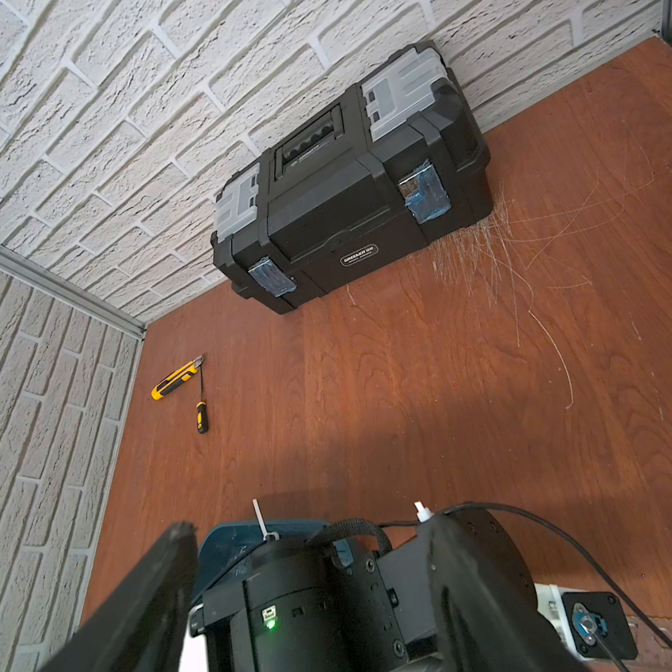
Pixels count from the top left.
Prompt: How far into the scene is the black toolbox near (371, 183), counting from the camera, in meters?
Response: It's 0.471 meters away.

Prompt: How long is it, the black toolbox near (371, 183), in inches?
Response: It measures roughly 15.3 inches.

